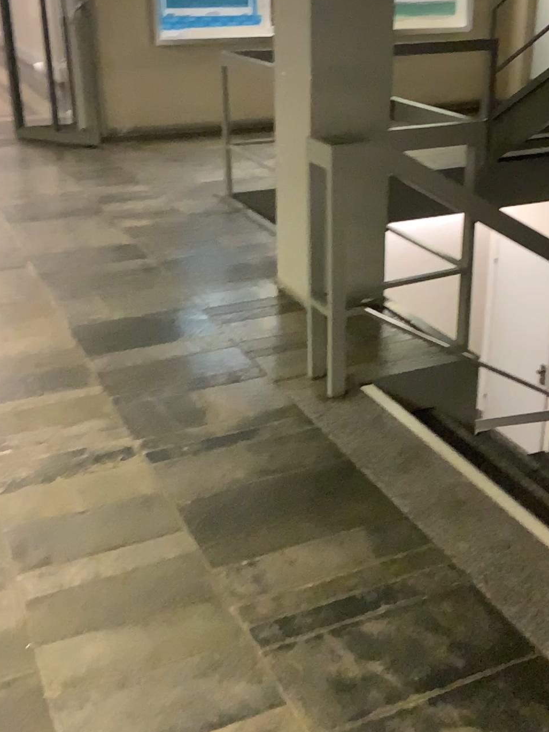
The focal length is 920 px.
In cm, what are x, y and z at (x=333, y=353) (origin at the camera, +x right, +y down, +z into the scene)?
(21, -4, 321)

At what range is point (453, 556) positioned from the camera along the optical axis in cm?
242

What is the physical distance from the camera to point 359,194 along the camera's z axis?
299cm

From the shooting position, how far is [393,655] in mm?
2095

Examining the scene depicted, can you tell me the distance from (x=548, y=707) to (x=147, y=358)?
2.14 meters

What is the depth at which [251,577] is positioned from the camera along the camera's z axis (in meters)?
2.36

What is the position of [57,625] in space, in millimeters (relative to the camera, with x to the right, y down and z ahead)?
(-510, 610, 2217)

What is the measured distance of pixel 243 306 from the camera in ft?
13.5

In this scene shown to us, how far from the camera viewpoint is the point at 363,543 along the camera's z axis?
2.48m

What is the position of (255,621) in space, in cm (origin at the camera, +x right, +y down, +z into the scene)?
(-4, 61, 222)

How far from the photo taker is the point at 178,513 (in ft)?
8.67

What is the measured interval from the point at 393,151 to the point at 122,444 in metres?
1.34

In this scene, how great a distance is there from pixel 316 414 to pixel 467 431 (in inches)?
26.7

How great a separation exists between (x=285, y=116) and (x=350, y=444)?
1483 mm

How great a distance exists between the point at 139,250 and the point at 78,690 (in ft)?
10.3

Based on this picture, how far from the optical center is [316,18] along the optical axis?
11.6 feet

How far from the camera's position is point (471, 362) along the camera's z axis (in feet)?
11.8
